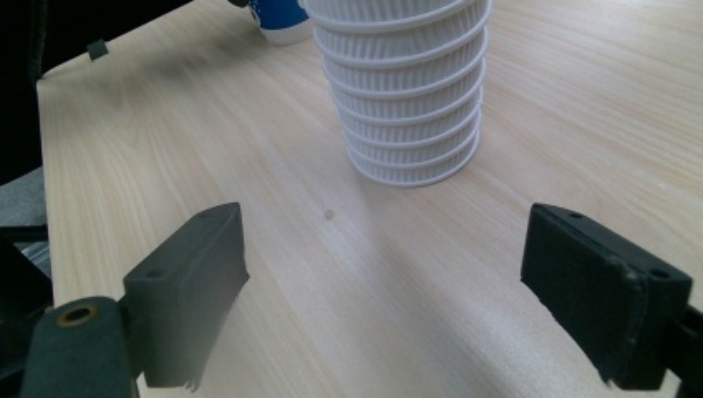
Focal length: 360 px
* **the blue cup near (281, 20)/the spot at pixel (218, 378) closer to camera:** spot at pixel (218, 378)
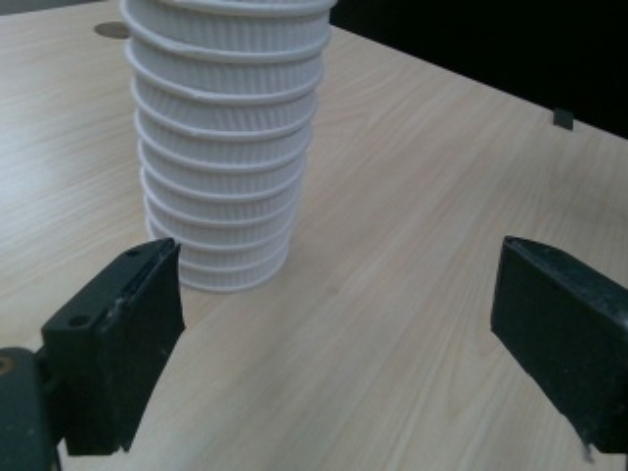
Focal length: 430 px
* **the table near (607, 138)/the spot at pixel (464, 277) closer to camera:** spot at pixel (464, 277)
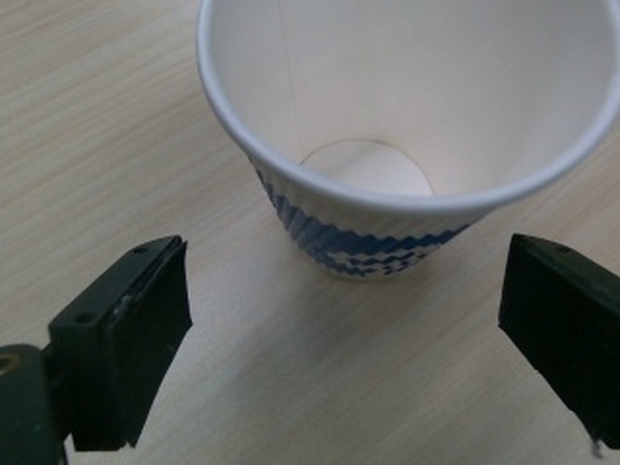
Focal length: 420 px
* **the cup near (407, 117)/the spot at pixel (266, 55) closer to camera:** spot at pixel (266, 55)
